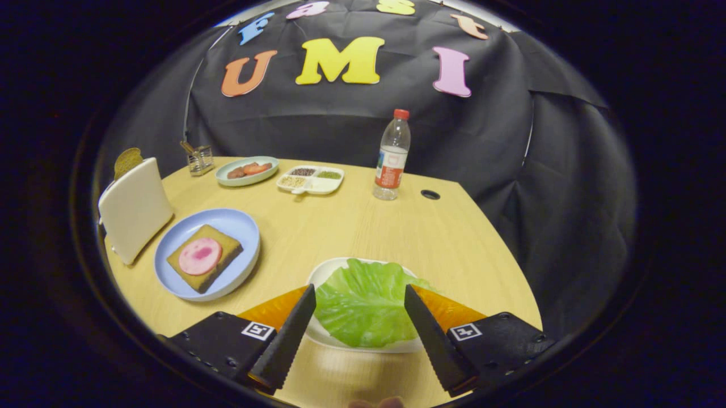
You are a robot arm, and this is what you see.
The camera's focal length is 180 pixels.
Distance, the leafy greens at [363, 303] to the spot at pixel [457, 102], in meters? 0.787
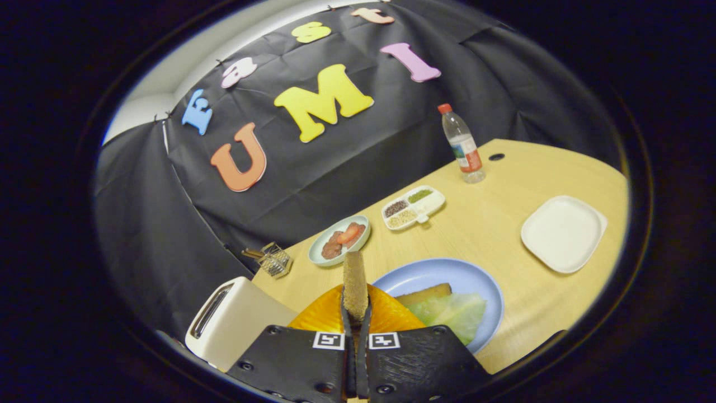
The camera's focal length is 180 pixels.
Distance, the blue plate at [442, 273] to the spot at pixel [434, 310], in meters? 0.082
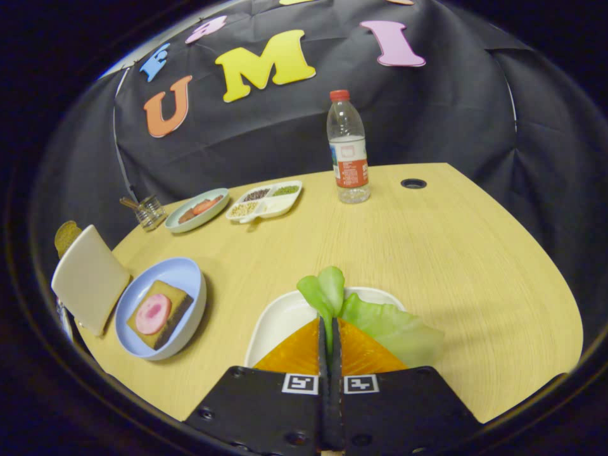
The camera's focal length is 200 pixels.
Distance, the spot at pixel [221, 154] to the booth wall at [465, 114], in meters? 0.901
